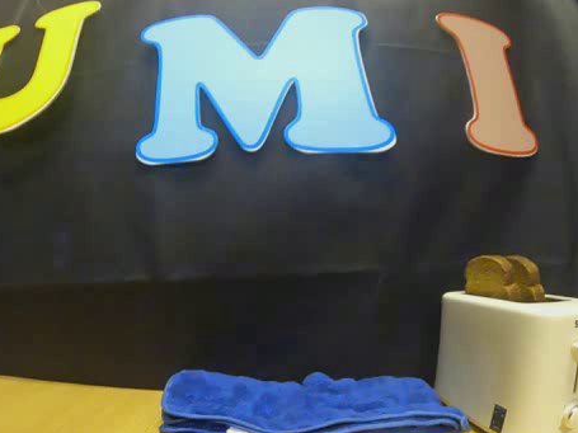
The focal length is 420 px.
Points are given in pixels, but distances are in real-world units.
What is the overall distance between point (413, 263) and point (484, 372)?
234 mm

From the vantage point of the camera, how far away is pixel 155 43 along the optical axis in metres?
0.659

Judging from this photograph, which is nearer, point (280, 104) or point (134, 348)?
point (134, 348)

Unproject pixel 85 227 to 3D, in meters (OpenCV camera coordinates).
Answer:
(-0.318, 0.010, 0.587)

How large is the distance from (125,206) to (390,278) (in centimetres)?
42.6

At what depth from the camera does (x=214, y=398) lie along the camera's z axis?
0.443 m

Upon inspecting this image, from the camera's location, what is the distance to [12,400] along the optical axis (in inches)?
16.82

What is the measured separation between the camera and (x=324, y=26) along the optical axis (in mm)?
677

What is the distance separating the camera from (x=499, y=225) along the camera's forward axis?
0.625m

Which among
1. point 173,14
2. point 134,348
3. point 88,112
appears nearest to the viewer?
point 134,348

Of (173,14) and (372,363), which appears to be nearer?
(372,363)

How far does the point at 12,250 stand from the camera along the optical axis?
56.7cm

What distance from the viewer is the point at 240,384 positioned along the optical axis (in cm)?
48.8

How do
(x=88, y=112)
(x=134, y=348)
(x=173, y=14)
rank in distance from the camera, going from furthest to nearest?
1. (x=173, y=14)
2. (x=88, y=112)
3. (x=134, y=348)

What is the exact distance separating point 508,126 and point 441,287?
0.367 m

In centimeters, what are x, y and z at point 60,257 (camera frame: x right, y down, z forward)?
(-36.4, 6.1, 57.5)

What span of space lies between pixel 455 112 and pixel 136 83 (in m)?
0.541

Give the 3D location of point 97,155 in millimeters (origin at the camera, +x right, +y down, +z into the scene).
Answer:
(-305, -127, 610)

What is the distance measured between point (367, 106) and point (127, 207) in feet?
1.393

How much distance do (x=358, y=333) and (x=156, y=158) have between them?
43.6cm

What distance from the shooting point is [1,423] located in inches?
13.47

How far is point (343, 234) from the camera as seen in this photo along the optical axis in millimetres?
603

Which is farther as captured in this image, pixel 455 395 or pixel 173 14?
pixel 173 14
